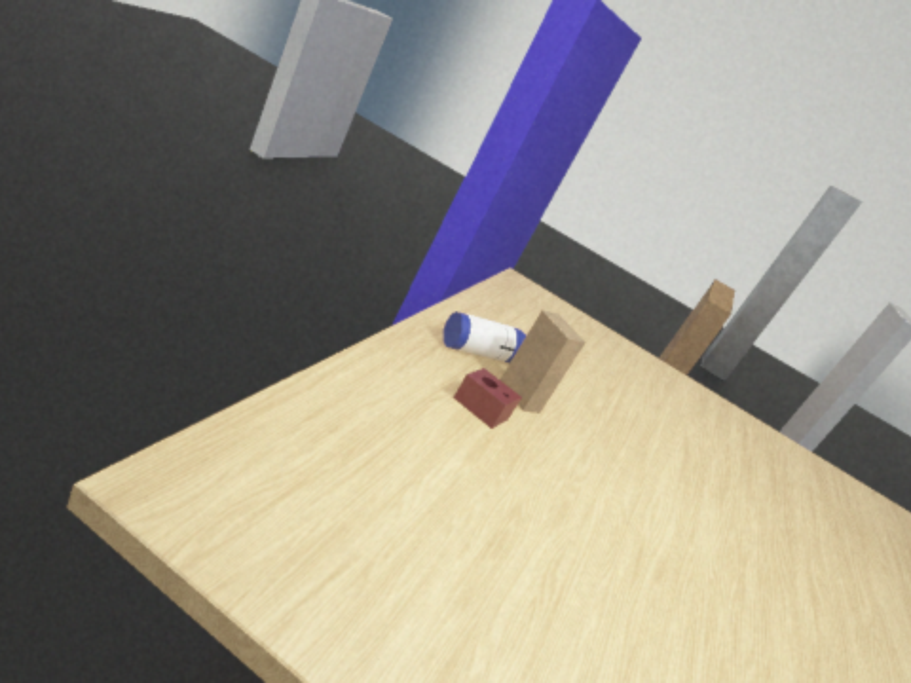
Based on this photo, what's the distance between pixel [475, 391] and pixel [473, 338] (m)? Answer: 0.141m
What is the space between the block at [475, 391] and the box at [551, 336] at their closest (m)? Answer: 0.049m
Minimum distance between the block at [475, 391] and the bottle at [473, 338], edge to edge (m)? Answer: 0.086m
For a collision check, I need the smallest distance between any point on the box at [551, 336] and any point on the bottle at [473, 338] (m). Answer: 0.035m
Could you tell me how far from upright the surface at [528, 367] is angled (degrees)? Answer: 0°
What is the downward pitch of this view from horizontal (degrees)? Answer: 23°
